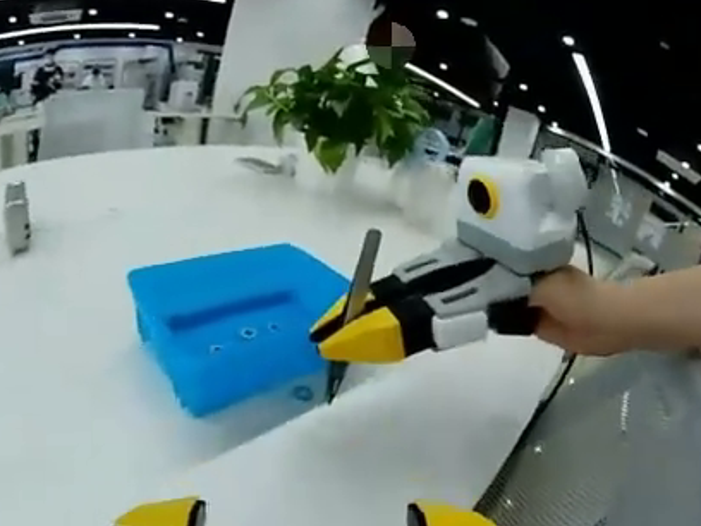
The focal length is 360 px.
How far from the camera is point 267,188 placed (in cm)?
74.6

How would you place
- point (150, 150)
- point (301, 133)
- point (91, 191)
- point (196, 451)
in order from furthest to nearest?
point (150, 150) → point (301, 133) → point (91, 191) → point (196, 451)

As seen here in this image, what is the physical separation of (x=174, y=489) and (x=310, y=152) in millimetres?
668

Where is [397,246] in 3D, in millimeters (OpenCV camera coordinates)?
(79, -28, 603)

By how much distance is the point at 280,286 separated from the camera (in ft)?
1.157

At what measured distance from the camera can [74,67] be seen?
3063mm

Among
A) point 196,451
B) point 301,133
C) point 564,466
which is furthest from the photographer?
point 301,133

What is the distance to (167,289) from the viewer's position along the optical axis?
0.865ft

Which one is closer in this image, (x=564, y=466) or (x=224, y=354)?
(x=224, y=354)

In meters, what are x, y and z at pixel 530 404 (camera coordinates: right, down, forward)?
(0.184, 0.132, 0.311)

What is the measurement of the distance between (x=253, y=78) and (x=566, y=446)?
3335 mm

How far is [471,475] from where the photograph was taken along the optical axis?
0.217 m

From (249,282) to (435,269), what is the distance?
6.85 inches

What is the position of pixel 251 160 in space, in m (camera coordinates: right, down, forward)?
(-0.271, -0.299, 0.978)

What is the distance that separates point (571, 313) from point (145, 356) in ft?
1.014

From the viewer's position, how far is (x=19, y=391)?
163 millimetres

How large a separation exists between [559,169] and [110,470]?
0.317 meters

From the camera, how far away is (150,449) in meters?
0.170

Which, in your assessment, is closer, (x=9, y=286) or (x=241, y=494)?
(x=241, y=494)

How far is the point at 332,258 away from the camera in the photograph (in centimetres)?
48.8

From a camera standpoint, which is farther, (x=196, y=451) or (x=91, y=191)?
(x=91, y=191)

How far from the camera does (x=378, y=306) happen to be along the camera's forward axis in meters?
0.227

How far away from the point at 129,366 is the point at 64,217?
0.368 m
